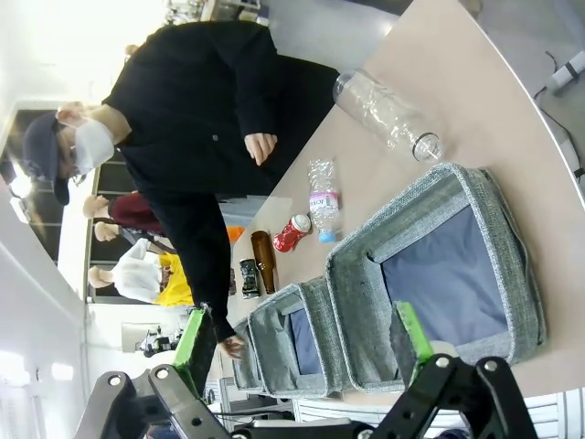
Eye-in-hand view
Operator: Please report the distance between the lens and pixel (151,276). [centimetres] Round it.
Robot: Roughly 250 centimetres.
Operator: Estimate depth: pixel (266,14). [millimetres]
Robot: Its depth is about 3534 millimetres.
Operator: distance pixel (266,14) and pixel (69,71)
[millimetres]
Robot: Straight line: 3177 millimetres.
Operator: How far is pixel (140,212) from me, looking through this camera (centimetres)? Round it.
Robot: 206 centimetres, roughly.
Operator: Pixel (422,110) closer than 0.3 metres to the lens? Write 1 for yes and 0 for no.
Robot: 0
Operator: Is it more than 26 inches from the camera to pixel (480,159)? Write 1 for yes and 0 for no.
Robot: 0
